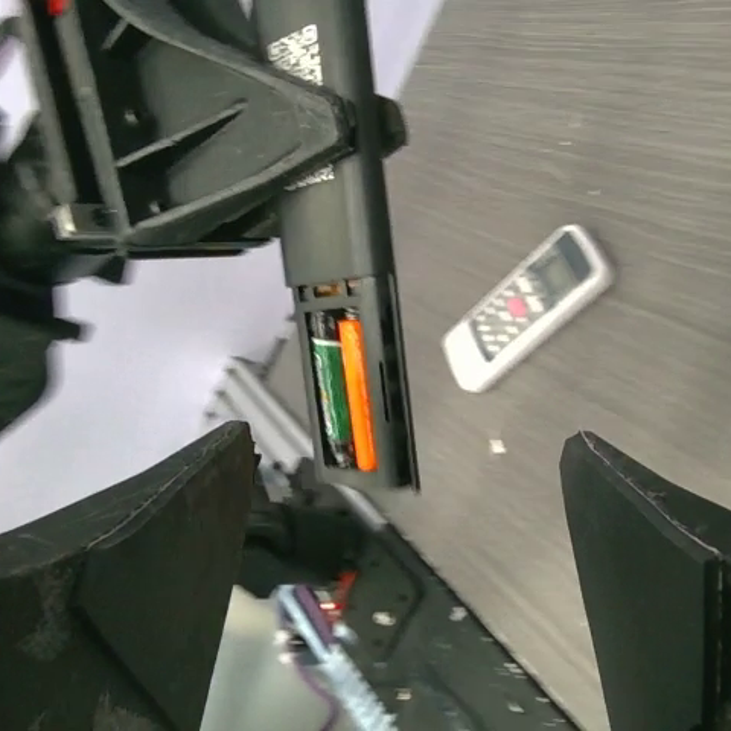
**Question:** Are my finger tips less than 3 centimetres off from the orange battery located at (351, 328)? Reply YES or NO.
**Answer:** NO.

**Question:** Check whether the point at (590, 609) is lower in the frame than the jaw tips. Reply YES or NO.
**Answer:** YES.

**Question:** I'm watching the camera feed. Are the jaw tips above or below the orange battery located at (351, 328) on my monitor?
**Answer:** Below.

